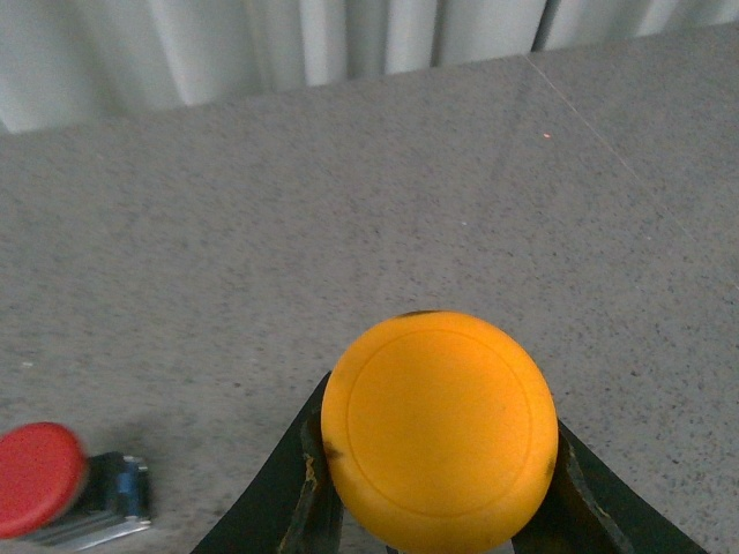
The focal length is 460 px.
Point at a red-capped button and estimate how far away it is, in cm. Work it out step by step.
Position in the image: (42, 455)
Opposite edges: (43, 423), (43, 525)
Size in the image = 525 − 423 = 102 px
Actual size ≈ 3.3 cm
Depth = focal length × actual size / size in the image = 460 × 3.3 / 102 = 14.9 cm
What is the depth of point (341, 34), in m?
0.41
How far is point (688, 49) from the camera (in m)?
0.50
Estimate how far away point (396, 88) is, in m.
0.43
